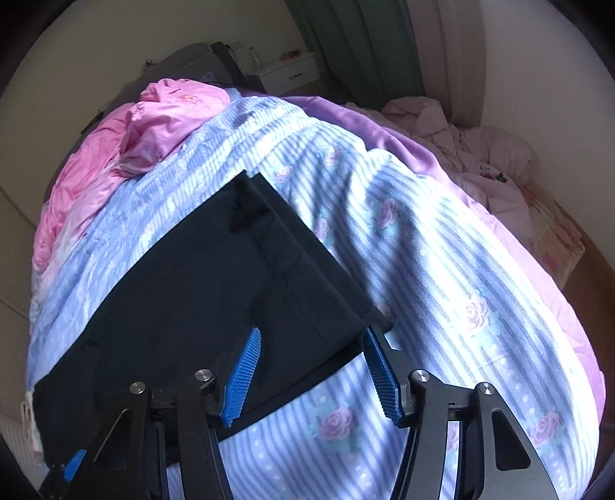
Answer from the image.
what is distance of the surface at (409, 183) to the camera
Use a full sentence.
From the viewpoint of this photo, the surface at (409, 183) is 146 millimetres away.
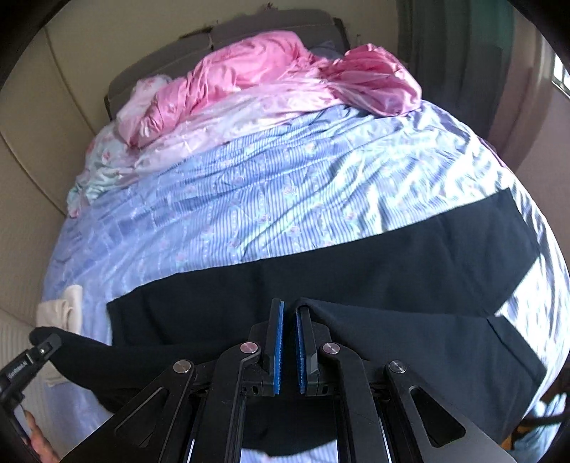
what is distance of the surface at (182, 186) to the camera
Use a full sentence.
From the viewpoint of this photo, the surface at (182, 186) is 423 millimetres away.
